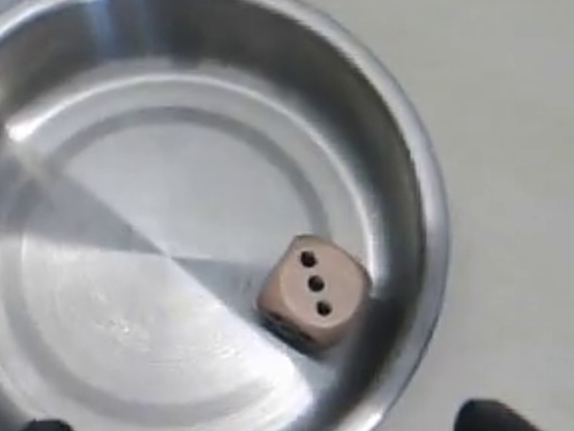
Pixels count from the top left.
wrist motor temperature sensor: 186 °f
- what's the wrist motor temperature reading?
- 186 °f
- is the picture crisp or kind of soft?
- kind of soft and blurry
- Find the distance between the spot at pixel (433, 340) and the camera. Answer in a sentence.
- It's roughly 33.8 cm from the lens.
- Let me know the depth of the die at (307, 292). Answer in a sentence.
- The die at (307, 292) sits about 31.2 cm away.
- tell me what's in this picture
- a light brown die with three dark pips facing up sits inside a round silver metal bowl on a pale surface.
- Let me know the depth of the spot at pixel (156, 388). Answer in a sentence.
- Its depth is about 32.6 cm.
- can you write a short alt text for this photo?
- a wooden-looking die resting in a shiny metal bowl.
